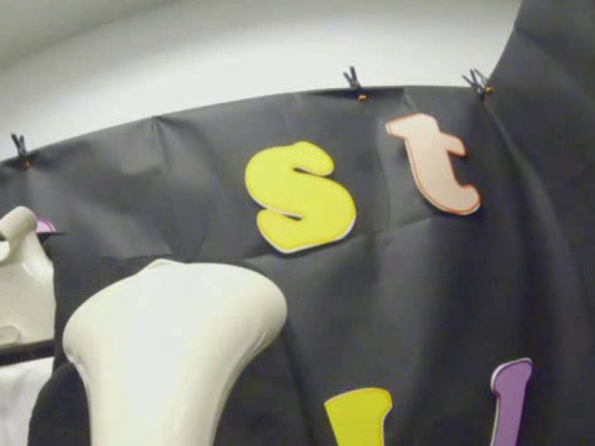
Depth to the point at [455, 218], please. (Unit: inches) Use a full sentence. The point at [455, 218] is at a depth of 31.1 inches.
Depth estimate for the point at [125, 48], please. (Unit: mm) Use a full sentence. The point at [125, 48] sits 1295 millimetres from the camera.
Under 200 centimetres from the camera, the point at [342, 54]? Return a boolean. True
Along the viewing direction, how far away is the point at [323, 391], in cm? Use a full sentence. In camera coordinates, the point at [323, 391] has a depth of 60.2 centimetres.
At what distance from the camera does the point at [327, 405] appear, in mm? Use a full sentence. The range from the camera to the point at [327, 405] is 591 millimetres.
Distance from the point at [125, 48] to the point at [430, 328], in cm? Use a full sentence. The distance separating the point at [430, 328] and the point at [125, 48] is roughly 140.1 centimetres.
